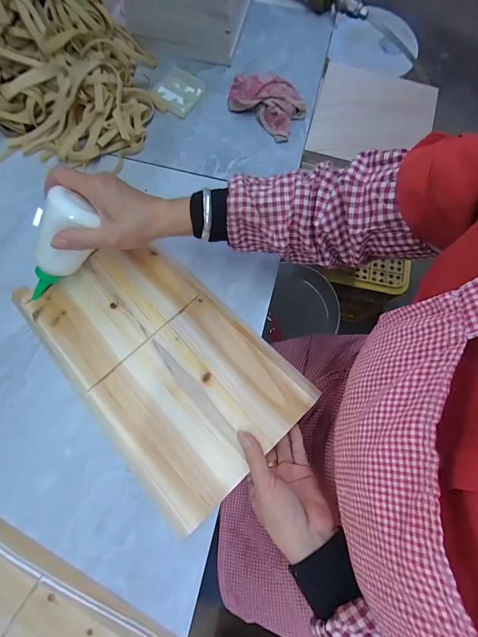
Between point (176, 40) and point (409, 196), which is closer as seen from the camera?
point (409, 196)

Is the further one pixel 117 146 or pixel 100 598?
pixel 117 146

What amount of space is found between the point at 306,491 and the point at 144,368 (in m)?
0.236

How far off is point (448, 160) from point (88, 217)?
33.3 cm

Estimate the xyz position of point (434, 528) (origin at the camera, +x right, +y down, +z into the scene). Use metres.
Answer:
(0.096, 0.103, 0.156)

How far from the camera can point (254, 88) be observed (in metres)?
0.500

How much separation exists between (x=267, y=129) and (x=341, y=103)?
0.126 m

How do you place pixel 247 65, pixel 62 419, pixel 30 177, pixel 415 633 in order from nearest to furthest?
1. pixel 415 633
2. pixel 62 419
3. pixel 30 177
4. pixel 247 65

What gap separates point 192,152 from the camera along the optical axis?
505mm

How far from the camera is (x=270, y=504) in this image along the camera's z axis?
32.0 cm

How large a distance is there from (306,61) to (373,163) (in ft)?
1.321

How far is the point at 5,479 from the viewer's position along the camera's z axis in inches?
14.72

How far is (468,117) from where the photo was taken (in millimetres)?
1530

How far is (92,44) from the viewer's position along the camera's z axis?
0.491 m

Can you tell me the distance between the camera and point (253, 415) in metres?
0.383

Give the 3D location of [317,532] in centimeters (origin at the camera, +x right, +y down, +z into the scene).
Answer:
(7.6, 20.7, 30.7)

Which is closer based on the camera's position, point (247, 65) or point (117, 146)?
point (117, 146)

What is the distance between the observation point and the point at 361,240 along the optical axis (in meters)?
0.309

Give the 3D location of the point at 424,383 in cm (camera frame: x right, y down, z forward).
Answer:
(11.5, 4.0, 19.8)

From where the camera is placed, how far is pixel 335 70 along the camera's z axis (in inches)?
21.42

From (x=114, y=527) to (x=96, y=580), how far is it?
0.052 meters

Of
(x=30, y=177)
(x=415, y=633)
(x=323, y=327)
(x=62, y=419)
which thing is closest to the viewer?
(x=415, y=633)

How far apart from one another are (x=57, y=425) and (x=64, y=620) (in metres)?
0.196
